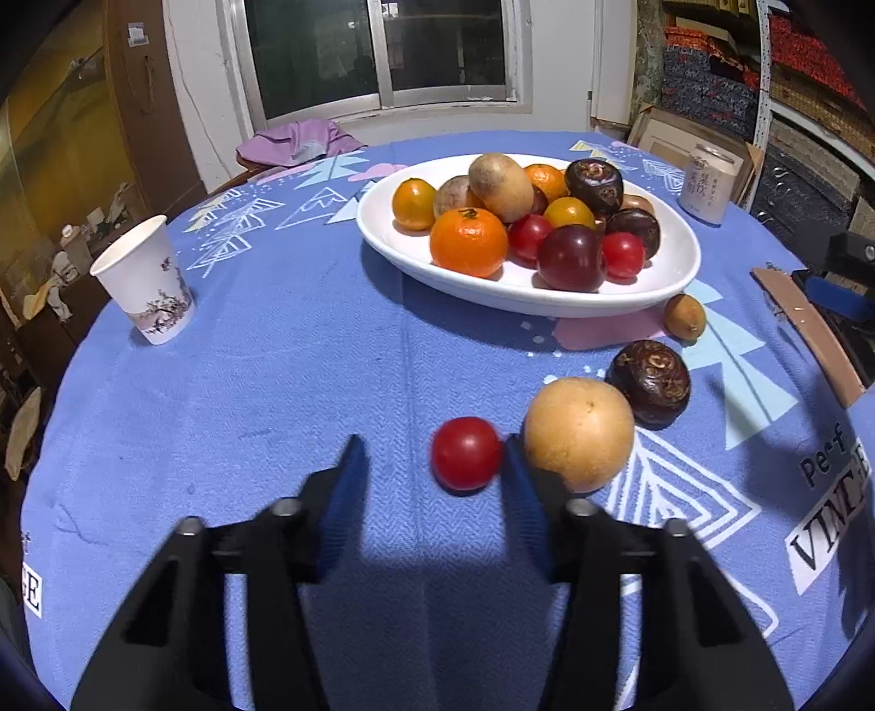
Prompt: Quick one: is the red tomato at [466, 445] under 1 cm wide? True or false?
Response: false

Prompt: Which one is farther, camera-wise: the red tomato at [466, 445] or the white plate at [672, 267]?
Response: the white plate

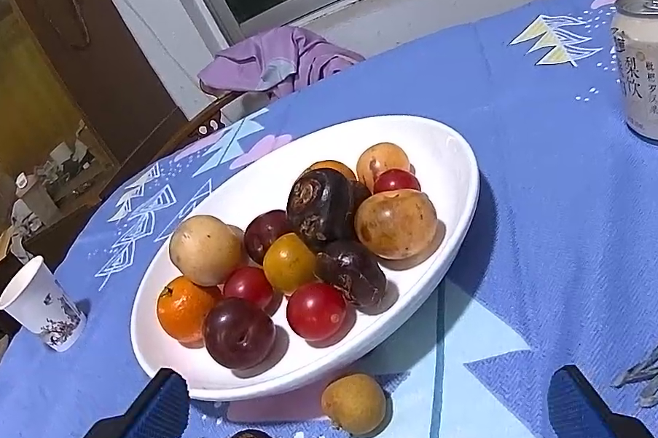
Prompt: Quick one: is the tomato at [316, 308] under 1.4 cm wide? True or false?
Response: false

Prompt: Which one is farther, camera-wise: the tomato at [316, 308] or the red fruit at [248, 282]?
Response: the red fruit

